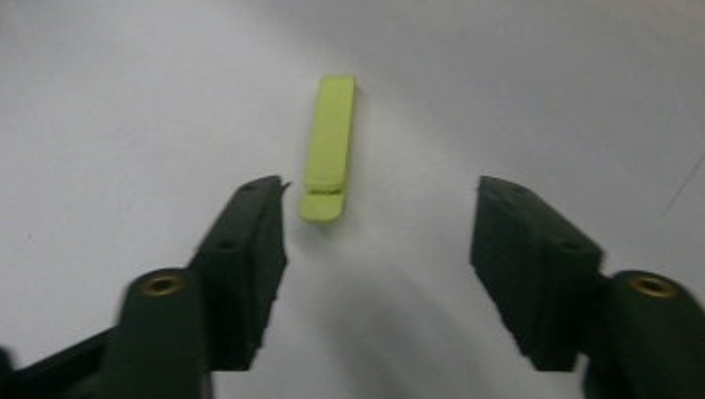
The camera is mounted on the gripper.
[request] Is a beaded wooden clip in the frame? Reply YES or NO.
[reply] NO.
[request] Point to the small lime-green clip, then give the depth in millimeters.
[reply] (328, 147), 143 mm
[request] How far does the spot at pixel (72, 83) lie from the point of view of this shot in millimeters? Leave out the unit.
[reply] 179
